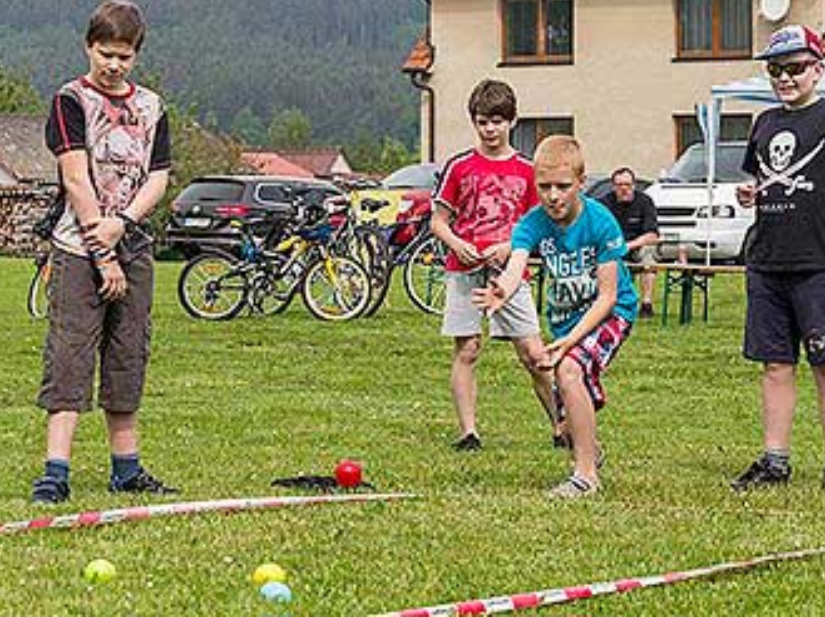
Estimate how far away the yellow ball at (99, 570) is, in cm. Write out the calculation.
Edge pixels: (82, 571), (116, 571)
Actual span ≈ 10.0 cm
Span in pixels = 116 - 82 = 34 px
Focal length ≈ 2860 px
Distance = focal length · actual span / span in pixels = 2860 · 10.0 / 34 = 841.2 cm
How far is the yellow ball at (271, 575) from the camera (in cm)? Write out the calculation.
Edge pixels: (251, 576), (286, 571)
Actual span ≈ 10.4 cm
Span in pixels = √((286 - 251)² + (576 - 571)²) = 35 px
Distance = focal length · actual span / span in pixels = 2860 · 10.4 / 35 = 849.8 cm
